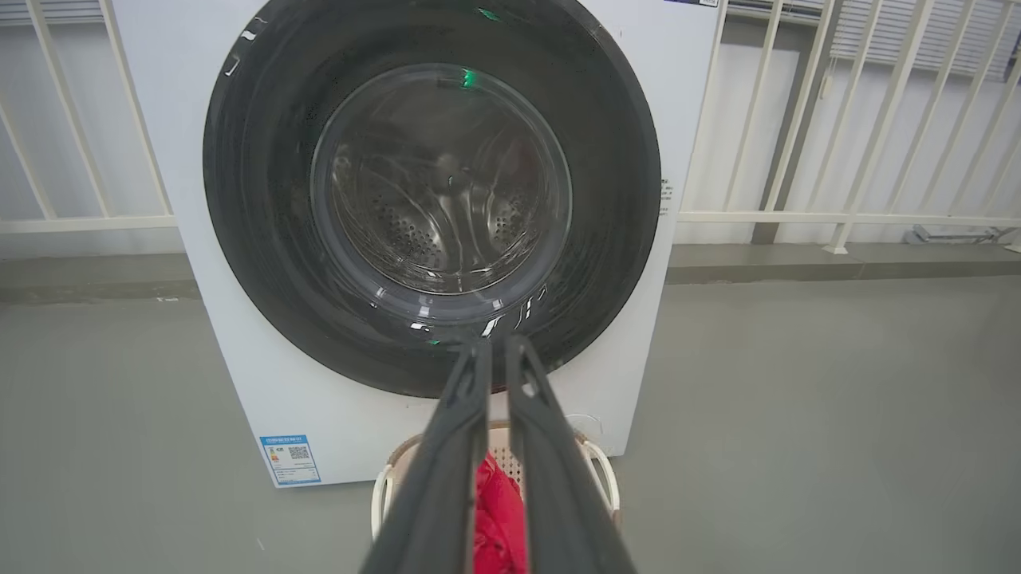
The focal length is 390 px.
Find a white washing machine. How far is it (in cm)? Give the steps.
Location: (423, 150)
Edge pixels: (185, 243), (670, 243)
Span in pixels = 670 - 185 = 485 px
Real span ≈ 56.9 cm
Distance from the camera = focal length · real span / span in pixels = 390 · 56.9 / 485 = 45.8 cm
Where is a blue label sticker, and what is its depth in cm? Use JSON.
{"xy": [289, 451], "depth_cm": 56.2}
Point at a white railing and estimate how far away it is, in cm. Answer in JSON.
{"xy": [129, 220], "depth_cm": 122.4}
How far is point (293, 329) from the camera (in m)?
0.446
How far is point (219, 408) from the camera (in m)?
0.773
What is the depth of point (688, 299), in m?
1.228
